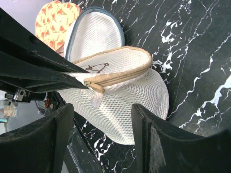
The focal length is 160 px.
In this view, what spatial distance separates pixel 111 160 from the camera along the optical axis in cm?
35.5

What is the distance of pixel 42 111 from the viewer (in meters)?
0.62

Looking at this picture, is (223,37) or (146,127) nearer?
(146,127)

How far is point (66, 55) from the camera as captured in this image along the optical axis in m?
0.37

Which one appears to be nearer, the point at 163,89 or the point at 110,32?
the point at 163,89

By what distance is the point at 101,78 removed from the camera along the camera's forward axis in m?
0.17

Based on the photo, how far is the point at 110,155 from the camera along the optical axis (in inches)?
14.13

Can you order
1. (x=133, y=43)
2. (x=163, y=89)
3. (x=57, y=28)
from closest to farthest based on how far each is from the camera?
(x=163, y=89)
(x=133, y=43)
(x=57, y=28)

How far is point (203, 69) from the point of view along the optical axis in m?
0.25

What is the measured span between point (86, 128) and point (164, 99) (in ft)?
0.82

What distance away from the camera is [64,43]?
454 mm

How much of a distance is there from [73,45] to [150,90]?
0.24 metres

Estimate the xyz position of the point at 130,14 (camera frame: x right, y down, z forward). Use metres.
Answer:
(0.033, -0.166, 0.362)

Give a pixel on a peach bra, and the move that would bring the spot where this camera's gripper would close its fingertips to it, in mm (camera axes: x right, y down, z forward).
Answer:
[54,21], offset (-202, -247, 396)

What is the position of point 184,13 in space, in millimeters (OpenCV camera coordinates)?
(121, -129, 279)

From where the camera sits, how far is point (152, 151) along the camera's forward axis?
0.244 feet

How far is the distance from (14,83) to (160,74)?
0.23 m

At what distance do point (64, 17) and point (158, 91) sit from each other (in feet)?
1.41
